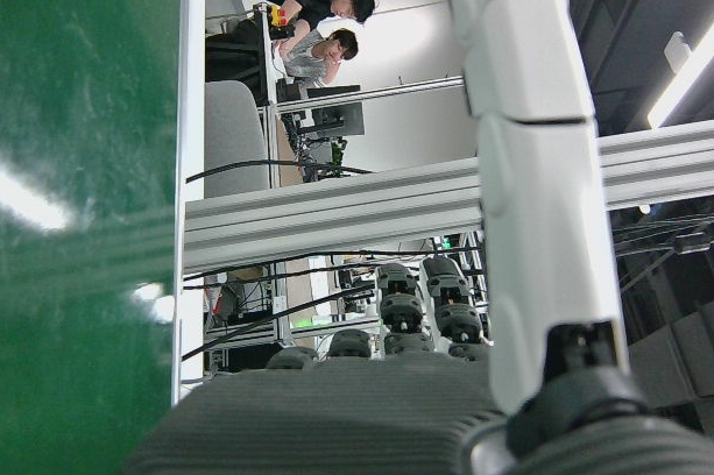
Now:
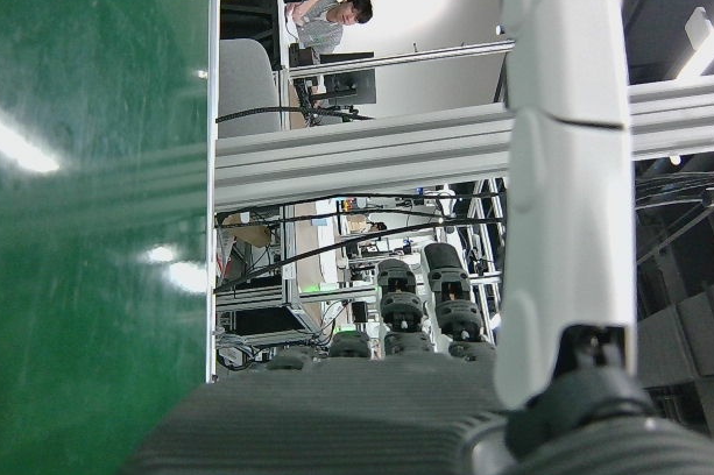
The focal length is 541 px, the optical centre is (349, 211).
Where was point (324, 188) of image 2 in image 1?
[302, 247]
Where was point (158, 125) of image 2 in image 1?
[126, 216]
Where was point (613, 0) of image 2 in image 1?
moved
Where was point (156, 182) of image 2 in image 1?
[123, 275]
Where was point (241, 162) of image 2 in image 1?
[220, 223]
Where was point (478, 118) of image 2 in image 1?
[452, 173]
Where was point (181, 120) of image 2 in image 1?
[150, 204]
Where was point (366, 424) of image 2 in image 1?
on the gripper
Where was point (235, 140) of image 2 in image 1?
[214, 201]
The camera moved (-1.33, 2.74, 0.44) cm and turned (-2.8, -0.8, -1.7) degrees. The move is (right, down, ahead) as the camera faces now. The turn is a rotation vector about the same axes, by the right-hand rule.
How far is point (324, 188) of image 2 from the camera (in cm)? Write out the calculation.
Match in image 1: (302, 247)
Lens distortion: small
With the camera's turn undone = (302, 247) rotated by (2.8, 0.8, 1.7) degrees = (309, 219)
Disparity in y = 219 - 188 = 31 px
Pixels from centre = 219 - 211 = 8 px
Depth = (focal length * move down - pixels from centre * move ahead) / disparity = (541 * 2.74 - 8 * 0.44) / 31 = (1482.34 - 3.52) / 31 = 1478.82 / 31 = 47.7 cm
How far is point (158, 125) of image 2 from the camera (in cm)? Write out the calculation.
Match in image 1: (126, 216)
Lens distortion: small
With the camera's turn undone = (126, 216) rotated by (2.8, 0.8, 1.7) degrees = (135, 183)
Disparity in y = 183 - 125 = 58 px
Pixels from centre = 183 - 211 = -28 px
Depth = (focal length * move down - pixels from centre * move ahead) / disparity = (541 * 2.74 - (-28) * 0.44) / 58 = (1482.34 - (-12.32)) / 58 = 1494.66 / 58 = 25.8 cm
